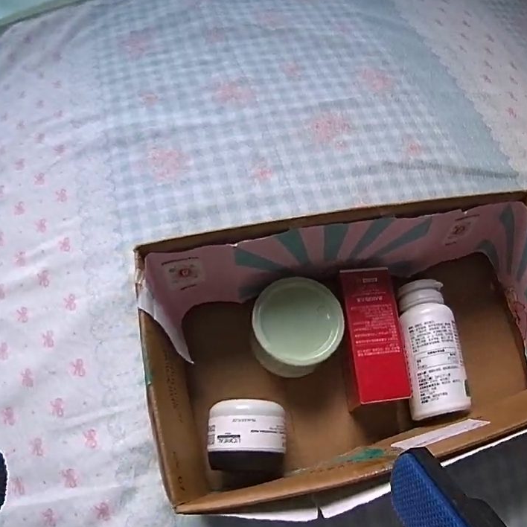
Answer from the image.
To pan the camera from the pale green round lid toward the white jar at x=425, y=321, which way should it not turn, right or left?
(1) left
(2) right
1
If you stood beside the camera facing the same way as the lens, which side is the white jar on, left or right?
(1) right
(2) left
1
